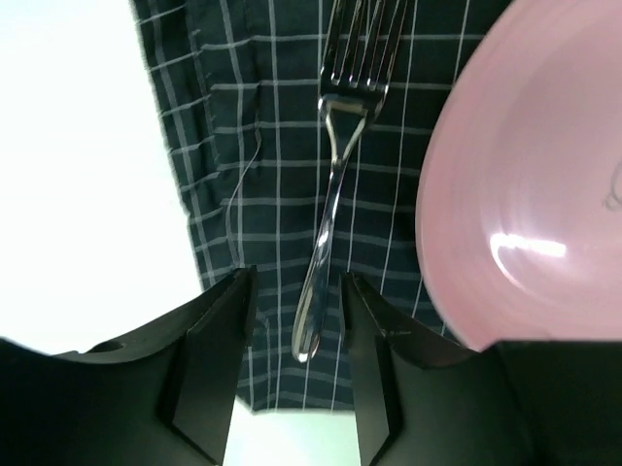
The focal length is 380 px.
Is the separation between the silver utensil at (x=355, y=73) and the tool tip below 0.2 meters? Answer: Yep
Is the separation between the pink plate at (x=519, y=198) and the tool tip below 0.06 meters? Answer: Nope
